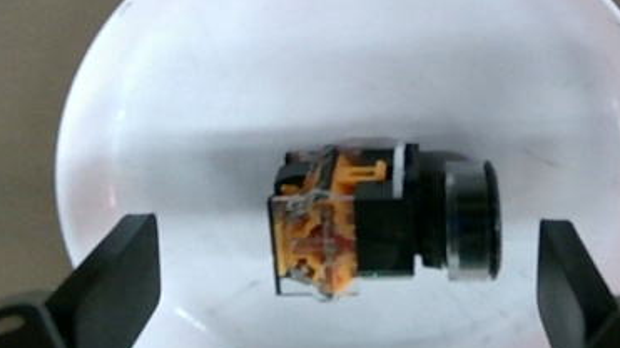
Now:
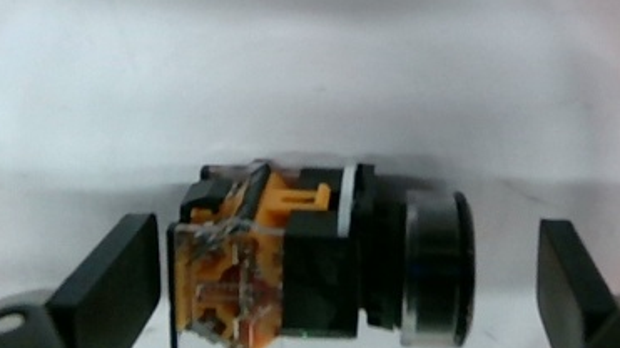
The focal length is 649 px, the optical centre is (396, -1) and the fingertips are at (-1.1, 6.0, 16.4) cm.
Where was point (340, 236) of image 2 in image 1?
[396, 198]
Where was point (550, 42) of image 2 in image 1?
[550, 38]
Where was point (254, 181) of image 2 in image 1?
[327, 162]
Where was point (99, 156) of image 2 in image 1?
[207, 149]
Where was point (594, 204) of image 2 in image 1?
[597, 162]
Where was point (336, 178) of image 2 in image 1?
[390, 155]
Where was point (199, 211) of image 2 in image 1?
[288, 186]
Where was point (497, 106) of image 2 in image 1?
[511, 89]
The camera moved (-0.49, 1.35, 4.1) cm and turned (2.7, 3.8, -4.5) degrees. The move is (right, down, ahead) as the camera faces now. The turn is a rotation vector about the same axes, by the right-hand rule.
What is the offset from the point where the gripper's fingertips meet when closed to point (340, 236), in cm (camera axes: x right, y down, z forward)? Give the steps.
Same point in image 1: (396, 198)
Lens distortion: small
With the camera's turn undone = (396, 198) rotated by (-2.7, -3.8, 4.5) degrees = (335, 230)
Shift in y = 230 - 236 = -6 px, too small to triangulate
Depth ≈ 13.7 cm
Right of the camera = (x - centre x) * depth / focal length = (340 - 396) * 13.7 / 649 = -1.2 cm
Down from the camera = (y - centre y) * depth / focal length = (236 - (-1)) * 13.7 / 649 = 5.0 cm
Offset = (right, down, depth) - fingertips = (-1.2, 5.0, 13.7) - (-1.1, 6.0, 16.4) = (-0.1, -1.0, -2.7) cm
Is that point where the fingertips would close? maybe
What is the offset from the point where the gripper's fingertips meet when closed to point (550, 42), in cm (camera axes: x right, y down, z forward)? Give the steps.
Same point in image 1: (550, 38)
Lens distortion: small
With the camera's turn undone = (550, 38) rotated by (-2.7, -3.8, 4.5) degrees = (501, 78)
Shift in x = 501 - 550 = -49 px
Pixels from centre = 501 - 396 = 105 px
Depth = (focal length * move right - pixels from centre * move ahead) / shift = (649 * (-0.49) - 105 * 4.1) / (-49) = (-318.01 - 430.5) / (-49) = -748.51 / (-49) = 15.3 cm
Right of the camera = (x - centre x) * depth / focal length = (550 - 396) * 15.3 / 649 = 3.6 cm
Down from the camera = (y - centre y) * depth / focal length = (42 - (-1)) * 15.3 / 649 = 1.0 cm
Offset = (right, down, depth) - fingertips = (3.6, 1.0, 15.3) - (-1.1, 6.0, 16.4) = (4.7, -5.0, -1.1) cm
Is that point where the fingertips would close? no
